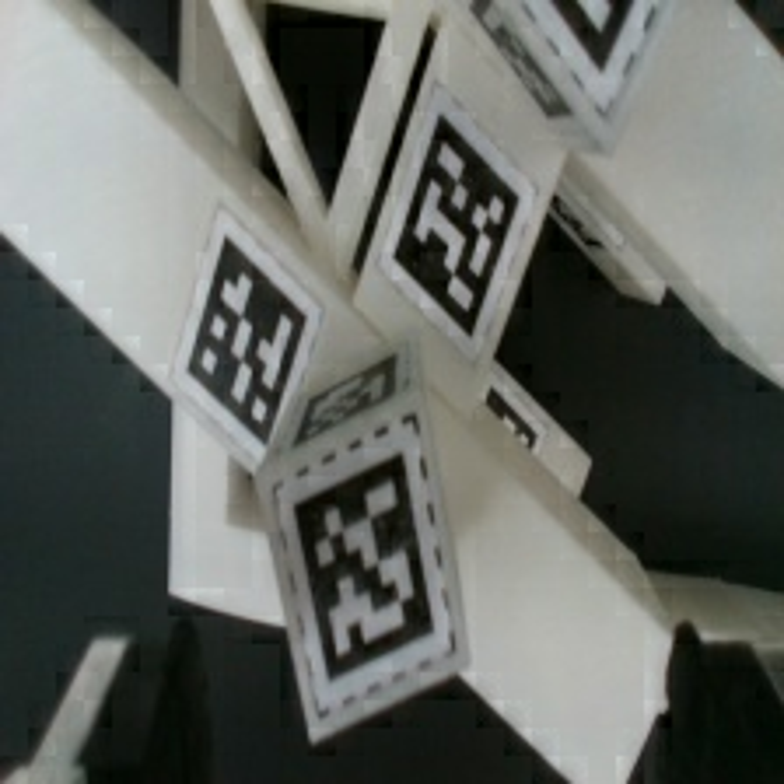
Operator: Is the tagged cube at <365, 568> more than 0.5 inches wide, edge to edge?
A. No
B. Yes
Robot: B.
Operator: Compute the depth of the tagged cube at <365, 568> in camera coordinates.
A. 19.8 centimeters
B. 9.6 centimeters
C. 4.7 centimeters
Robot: B.
